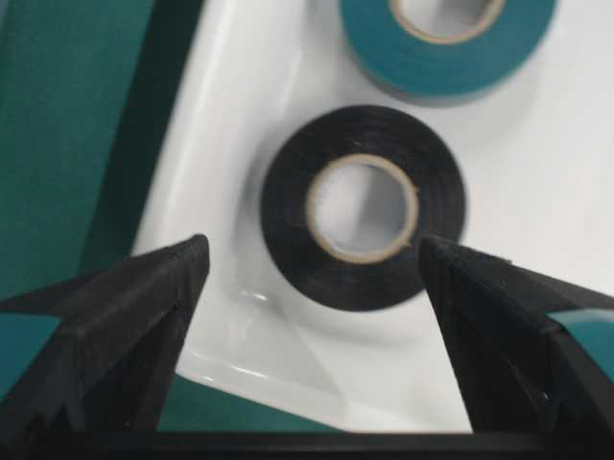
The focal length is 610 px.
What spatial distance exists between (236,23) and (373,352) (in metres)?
0.123

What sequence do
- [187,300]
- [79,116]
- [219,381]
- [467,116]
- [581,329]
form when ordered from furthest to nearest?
[79,116]
[467,116]
[219,381]
[187,300]
[581,329]

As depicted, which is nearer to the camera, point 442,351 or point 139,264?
point 139,264

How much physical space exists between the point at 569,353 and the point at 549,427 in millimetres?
13

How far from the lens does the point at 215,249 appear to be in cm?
21.7

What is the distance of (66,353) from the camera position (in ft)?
0.302

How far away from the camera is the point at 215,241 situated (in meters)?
0.216

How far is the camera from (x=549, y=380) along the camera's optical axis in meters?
0.092

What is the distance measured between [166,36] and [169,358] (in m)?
0.139

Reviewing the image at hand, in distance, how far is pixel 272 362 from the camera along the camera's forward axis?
22.3 centimetres

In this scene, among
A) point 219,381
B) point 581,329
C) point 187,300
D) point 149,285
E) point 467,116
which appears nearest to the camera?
point 581,329

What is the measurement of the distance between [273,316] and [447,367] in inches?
2.57

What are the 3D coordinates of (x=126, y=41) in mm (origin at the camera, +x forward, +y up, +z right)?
(233, 70, -66)

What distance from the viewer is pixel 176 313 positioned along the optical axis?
14.4 cm

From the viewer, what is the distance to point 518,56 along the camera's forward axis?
0.194m

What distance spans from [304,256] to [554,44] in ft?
0.377

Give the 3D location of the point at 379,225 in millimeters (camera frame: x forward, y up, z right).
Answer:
(222, 0, 30)

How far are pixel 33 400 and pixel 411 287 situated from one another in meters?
0.139

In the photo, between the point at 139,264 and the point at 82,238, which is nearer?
the point at 139,264

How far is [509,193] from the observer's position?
0.216m

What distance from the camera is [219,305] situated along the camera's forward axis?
0.727ft

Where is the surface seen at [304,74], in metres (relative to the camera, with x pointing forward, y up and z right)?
(0.223, 0.055, 0.003)
